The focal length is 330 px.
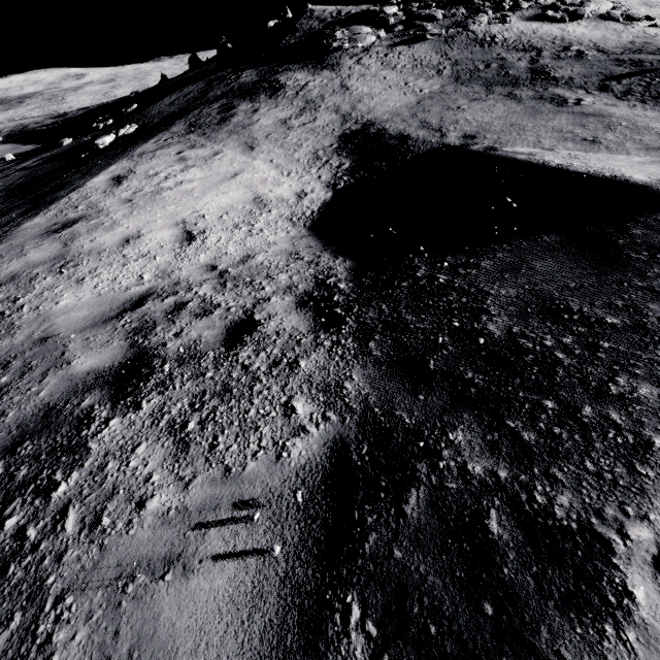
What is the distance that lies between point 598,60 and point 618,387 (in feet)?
58.6

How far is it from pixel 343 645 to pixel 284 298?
3536mm

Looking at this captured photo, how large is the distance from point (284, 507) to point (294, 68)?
2241cm

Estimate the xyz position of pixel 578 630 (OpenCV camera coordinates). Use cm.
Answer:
(99, 120, 132)

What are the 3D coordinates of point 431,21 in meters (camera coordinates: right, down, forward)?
(5.99, -18.22, 19.47)

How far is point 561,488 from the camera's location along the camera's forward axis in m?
1.77

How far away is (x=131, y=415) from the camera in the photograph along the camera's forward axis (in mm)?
2762

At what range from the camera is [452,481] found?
6.44 feet

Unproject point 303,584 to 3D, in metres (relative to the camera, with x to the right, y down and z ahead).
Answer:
(-0.13, 1.28, 1.66)

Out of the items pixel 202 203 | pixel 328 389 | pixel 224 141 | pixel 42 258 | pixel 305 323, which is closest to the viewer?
pixel 328 389

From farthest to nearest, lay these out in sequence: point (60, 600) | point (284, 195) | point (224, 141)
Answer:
point (224, 141) → point (284, 195) → point (60, 600)

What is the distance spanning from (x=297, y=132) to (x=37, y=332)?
10.3 meters

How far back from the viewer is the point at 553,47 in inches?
590

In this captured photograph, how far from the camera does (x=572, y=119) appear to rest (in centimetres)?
895

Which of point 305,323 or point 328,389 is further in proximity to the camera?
point 305,323

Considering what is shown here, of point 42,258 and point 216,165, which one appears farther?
point 216,165

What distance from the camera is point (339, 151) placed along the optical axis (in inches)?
407

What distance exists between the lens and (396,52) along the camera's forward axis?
17406 millimetres

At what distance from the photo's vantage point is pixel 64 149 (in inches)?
688

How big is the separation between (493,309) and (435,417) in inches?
58.4

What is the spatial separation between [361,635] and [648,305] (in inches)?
126

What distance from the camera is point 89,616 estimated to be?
166 centimetres

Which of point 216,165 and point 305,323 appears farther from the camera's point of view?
point 216,165
